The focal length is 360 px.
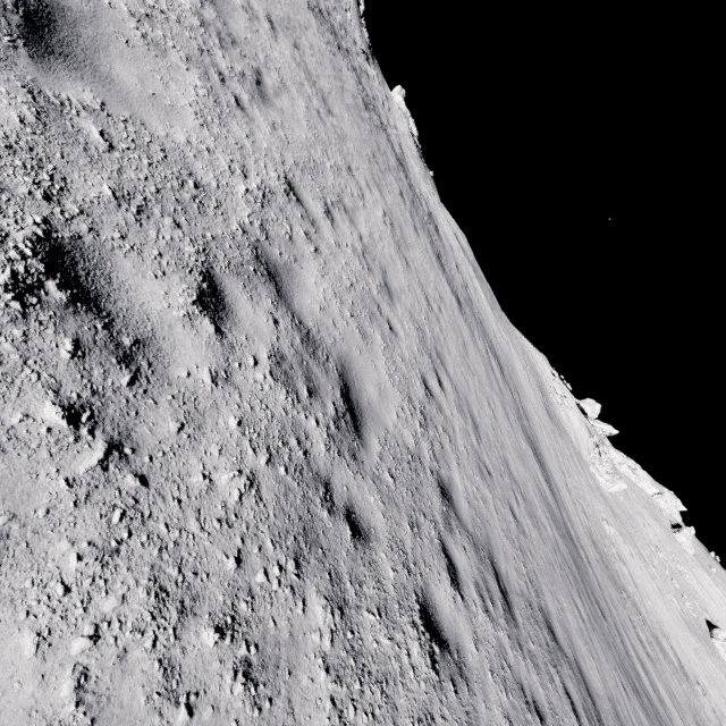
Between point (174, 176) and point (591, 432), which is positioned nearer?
point (174, 176)

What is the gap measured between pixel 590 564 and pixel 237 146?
23027mm

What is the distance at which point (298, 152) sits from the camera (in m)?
6.54

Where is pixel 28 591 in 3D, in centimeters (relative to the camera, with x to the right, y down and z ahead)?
(-125, 85, 136)

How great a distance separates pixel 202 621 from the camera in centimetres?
182

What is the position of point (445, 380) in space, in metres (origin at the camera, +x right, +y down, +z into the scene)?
(1.92, 0.41, 8.47)

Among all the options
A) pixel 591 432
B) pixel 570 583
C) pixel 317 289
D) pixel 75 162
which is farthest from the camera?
pixel 591 432

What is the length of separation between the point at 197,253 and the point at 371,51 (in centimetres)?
3755

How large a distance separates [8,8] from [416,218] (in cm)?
1385

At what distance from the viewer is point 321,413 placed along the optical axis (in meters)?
3.62

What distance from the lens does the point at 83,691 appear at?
4.45 ft

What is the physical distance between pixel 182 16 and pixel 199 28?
1.05 feet

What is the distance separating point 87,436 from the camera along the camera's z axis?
69.4 inches

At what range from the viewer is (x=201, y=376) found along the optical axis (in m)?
2.54

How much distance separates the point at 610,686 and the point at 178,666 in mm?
12397

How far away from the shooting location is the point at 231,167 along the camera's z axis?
433 centimetres

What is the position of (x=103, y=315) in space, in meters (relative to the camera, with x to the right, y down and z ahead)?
(-1.52, -0.28, 2.12)

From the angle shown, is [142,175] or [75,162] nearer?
[75,162]

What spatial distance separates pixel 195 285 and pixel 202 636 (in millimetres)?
2342

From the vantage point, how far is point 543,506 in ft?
42.2

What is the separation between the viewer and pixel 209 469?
7.38 feet

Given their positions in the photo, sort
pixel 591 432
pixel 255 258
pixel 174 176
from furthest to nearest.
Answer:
pixel 591 432 → pixel 255 258 → pixel 174 176

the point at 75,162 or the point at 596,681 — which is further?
the point at 596,681
